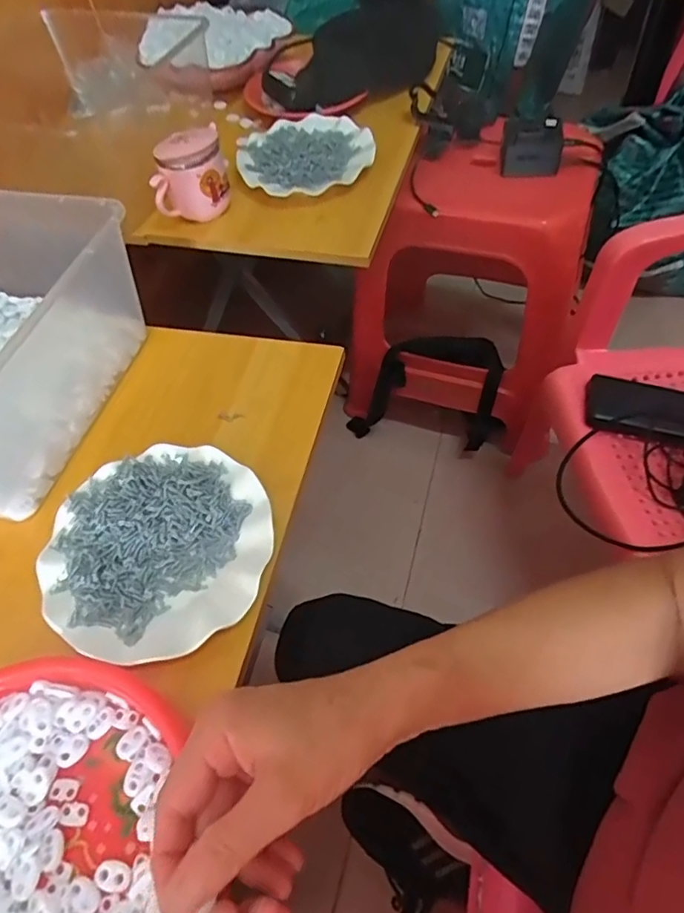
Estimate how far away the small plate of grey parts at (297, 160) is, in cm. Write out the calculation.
Endpoints: (237, 170), (375, 142)
True size ≈ 19.4 cm
Apparent size = sqrt((375 - 237)^2 + (170 - 142)^2) = 141 px
Focal length ≈ 560 px
Distance = focal length * true size / apparent size = 560 * 19.4 / 141 = 77.0 cm
